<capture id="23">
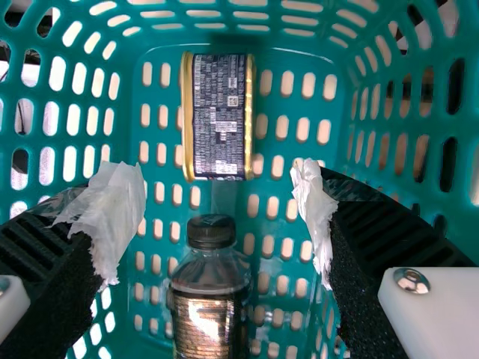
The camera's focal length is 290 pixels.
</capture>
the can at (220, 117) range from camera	20.7cm
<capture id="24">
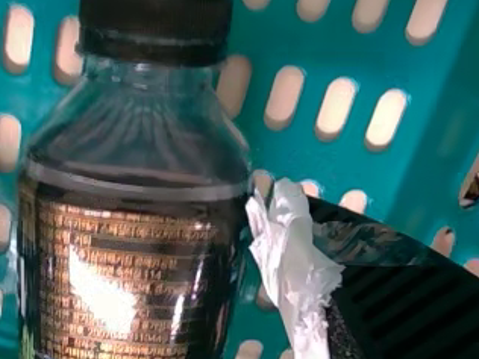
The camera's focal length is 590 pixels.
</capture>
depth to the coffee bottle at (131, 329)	15.4cm
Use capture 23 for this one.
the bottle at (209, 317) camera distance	21.6cm
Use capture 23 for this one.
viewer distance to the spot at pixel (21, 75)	17.1cm
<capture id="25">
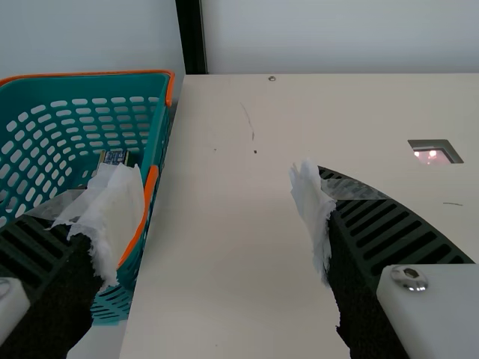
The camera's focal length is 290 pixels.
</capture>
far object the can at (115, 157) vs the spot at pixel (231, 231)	the can at (115, 157)
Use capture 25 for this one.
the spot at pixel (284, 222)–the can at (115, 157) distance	35.2cm
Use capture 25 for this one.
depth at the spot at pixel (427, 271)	6.7cm
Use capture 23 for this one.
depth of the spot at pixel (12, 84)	16.3cm
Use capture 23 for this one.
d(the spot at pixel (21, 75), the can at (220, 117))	12.2cm
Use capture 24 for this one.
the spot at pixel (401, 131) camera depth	21.9cm
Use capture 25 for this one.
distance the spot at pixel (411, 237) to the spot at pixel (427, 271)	1.6cm
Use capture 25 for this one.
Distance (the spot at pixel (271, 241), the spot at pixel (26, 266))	27.2cm
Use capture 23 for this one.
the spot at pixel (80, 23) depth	19.4cm
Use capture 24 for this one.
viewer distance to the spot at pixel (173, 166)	14.7cm
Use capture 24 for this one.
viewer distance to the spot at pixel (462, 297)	9.7cm
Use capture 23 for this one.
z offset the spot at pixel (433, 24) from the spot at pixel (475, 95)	2.2cm
